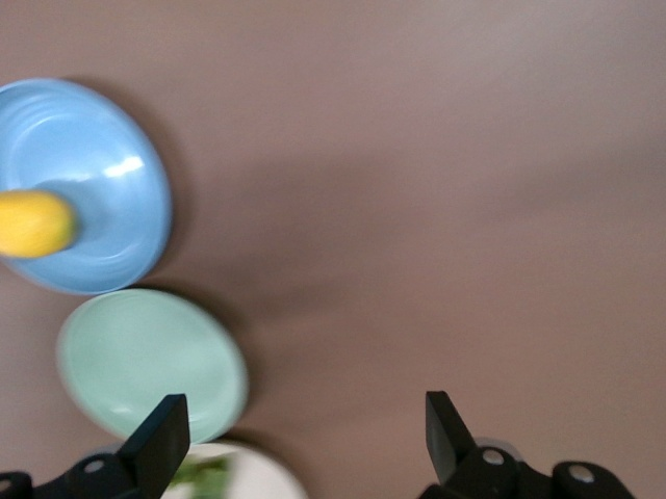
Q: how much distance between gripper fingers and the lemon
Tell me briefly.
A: The fingertips are 0.317 m from the lemon.
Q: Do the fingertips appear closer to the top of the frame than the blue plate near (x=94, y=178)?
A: No.
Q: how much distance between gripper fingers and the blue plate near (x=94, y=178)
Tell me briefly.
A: The fingertips are 0.321 m from the blue plate.
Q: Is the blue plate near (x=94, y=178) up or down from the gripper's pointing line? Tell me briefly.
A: It's up in the gripper's frame.
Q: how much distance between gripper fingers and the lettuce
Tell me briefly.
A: The fingertips are 0.377 m from the lettuce.
